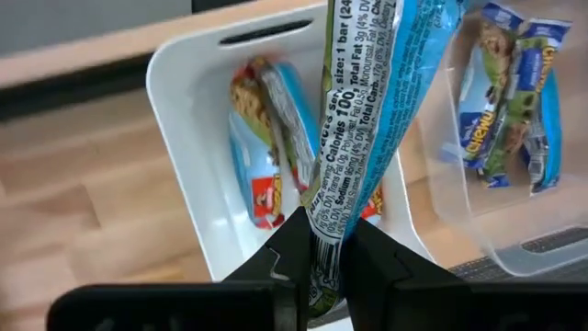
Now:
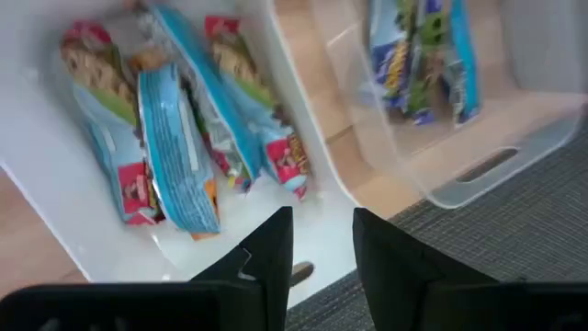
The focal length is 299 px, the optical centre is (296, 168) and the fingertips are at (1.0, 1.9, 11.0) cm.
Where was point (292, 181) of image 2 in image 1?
[369, 219]
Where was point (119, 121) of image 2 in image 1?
[256, 143]
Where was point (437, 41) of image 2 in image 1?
[525, 116]
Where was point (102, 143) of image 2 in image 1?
[240, 159]
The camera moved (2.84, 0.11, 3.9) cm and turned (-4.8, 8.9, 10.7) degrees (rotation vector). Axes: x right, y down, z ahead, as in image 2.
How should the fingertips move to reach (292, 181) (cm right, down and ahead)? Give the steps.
In image 1: (369, 219)
Lens distortion: small
Without the rotation = (369, 219) rotated by (4.8, -8.9, -10.7) degrees = (327, 183)
Parallax in x = 327 - 292 = 35 px
Pixels from centre = 327 - 296 = 31 px
Depth = (focal length · move right - pixels from centre · move ahead) / parallax = (299 · 2.84 - 31 · 3.9) / 35 = (849.16 - 120.9) / 35 = 728.26 / 35 = 20.8 cm
Right of the camera = (x - centre x) · depth / focal length = (292 - 296) · 20.8 / 299 = -0.3 cm
Down from the camera = (y - centre y) · depth / focal length = (181 - 168) · 20.8 / 299 = 0.9 cm
Offset = (right, down, depth) - fingertips = (-0.3, 0.9, 20.8) - (1.0, 1.9, 11.0) = (-1.3, -1.0, 9.8) cm
Would the fingertips close on that exact spot? no
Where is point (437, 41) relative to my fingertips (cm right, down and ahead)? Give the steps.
In image 1: (525, 116)
Lens distortion: small
Without the rotation = (525, 116) rotated by (4.8, -8.9, -10.7) degrees = (449, 61)
Parallax in y = 61 - 41 = 20 px
Pixels from centre = 61 - 168 = -107 px
Depth = (focal length · move down - pixels from centre · move ahead) / parallax = (299 · 0.11 - (-107) · 3.9) / 20 = (32.89 - (-417.3)) / 20 = 450.19 / 20 = 22.5 cm
Right of the camera ≈ 10.8 cm
Down from the camera ≈ -9.6 cm
Offset = (right, down, depth) - fingertips = (10.8, -9.6, 22.5) - (1.0, 1.9, 11.0) = (9.8, -11.5, 11.5) cm
Would the fingertips close on that exact spot? no
